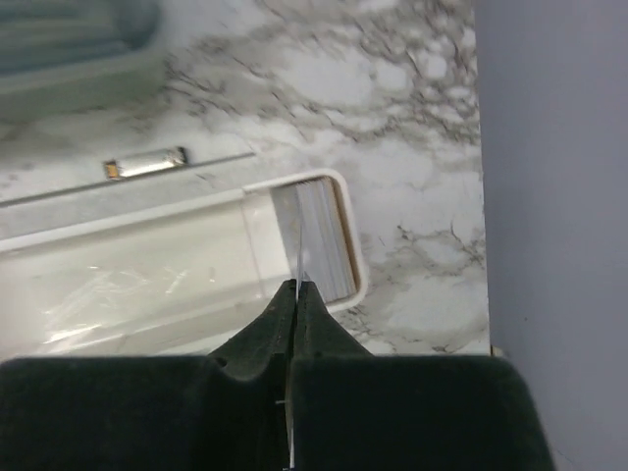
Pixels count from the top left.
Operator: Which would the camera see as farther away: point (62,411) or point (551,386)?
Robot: Point (551,386).
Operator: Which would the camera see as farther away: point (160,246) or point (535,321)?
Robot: Point (535,321).
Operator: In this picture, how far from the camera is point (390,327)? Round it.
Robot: Around 35 centimetres.
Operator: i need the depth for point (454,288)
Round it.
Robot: Around 36 centimetres.
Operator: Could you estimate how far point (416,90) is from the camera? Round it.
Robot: Around 34 centimetres.
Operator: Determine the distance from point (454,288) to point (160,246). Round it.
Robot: Around 26 centimetres.
